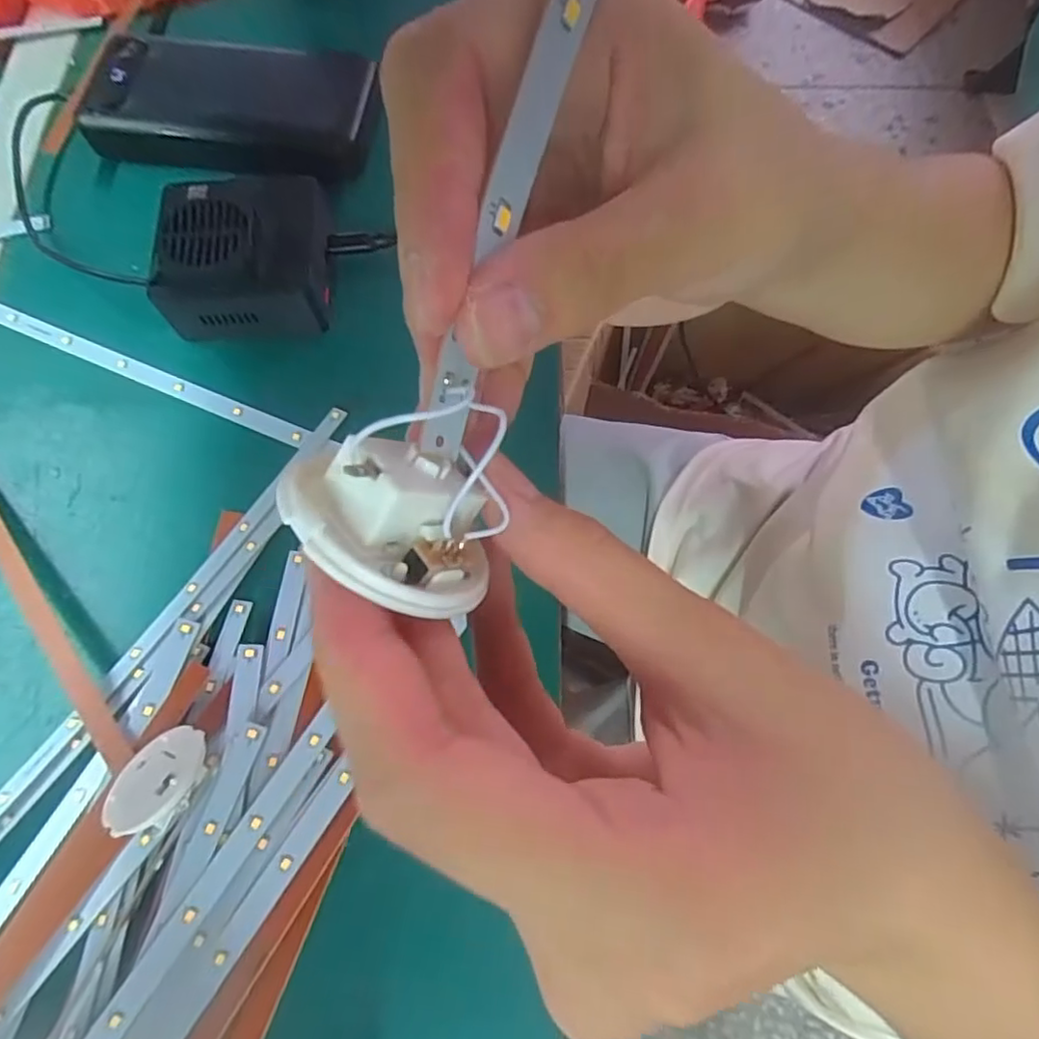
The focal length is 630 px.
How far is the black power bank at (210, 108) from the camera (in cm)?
34.8
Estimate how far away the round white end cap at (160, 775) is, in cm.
22.4
